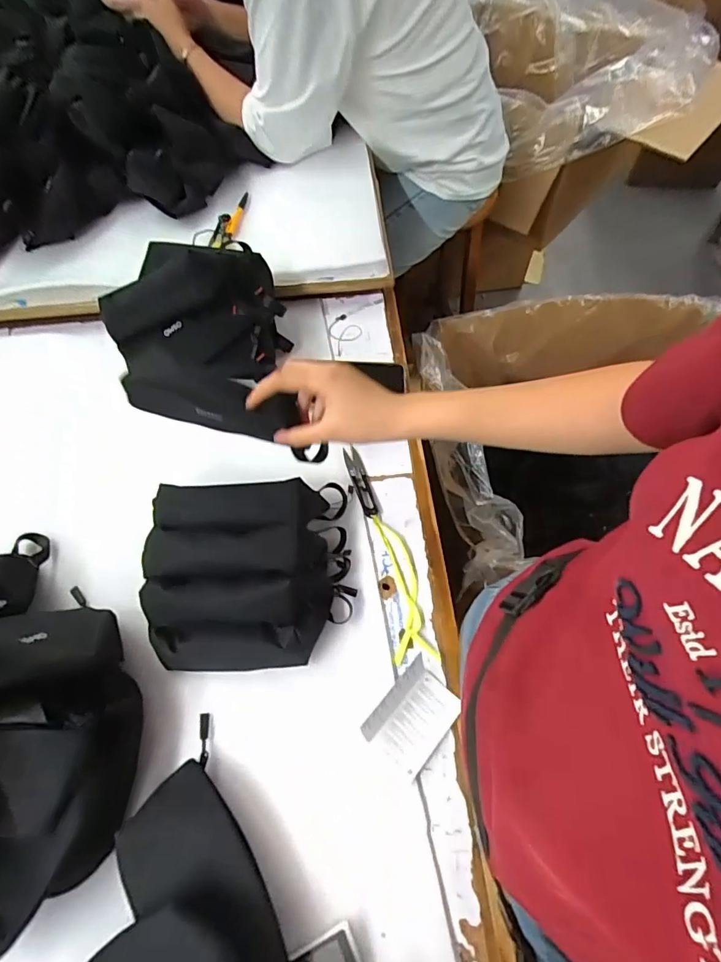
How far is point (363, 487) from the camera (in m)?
0.59
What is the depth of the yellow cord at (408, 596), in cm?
54.1
